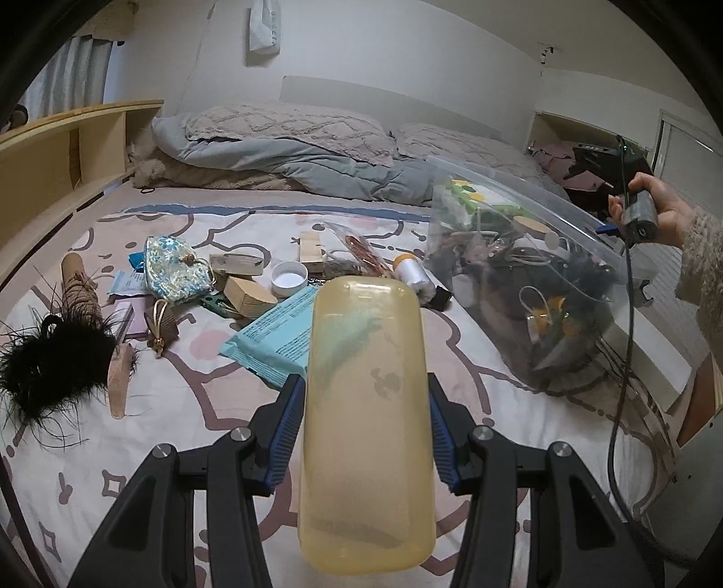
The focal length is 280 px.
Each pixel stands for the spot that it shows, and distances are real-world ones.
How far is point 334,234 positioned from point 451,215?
212 millimetres

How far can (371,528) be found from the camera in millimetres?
77

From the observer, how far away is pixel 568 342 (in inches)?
9.87

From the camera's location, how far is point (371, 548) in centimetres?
7.2

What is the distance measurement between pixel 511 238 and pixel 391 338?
26.6 centimetres

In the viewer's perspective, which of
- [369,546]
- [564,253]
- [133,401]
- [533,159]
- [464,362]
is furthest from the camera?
[533,159]

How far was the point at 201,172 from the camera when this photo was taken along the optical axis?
2.154 ft

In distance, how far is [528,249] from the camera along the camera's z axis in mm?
272

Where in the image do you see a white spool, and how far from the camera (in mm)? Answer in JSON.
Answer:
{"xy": [412, 274], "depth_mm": 383}

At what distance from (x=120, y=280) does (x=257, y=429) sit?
14.87 inches

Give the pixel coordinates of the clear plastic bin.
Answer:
[533,289]

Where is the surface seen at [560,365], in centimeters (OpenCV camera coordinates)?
(26.4, 7.3, 28.7)

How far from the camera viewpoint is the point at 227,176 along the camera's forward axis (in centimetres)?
68.9

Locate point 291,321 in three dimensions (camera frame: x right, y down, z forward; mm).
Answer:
(-67, 12, 275)

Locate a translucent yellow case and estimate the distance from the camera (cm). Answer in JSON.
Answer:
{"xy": [366, 420], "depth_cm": 10.0}

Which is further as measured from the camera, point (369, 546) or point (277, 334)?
point (277, 334)

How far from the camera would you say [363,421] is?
10.0cm

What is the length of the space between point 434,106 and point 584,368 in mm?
1299

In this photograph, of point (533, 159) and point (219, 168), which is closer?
point (219, 168)

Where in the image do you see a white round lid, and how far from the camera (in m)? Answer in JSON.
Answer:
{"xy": [289, 279], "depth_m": 0.353}

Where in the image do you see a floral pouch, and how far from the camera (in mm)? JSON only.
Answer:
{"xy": [176, 268], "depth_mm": 298}

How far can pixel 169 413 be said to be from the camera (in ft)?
0.607

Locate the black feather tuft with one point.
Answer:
(49,367)
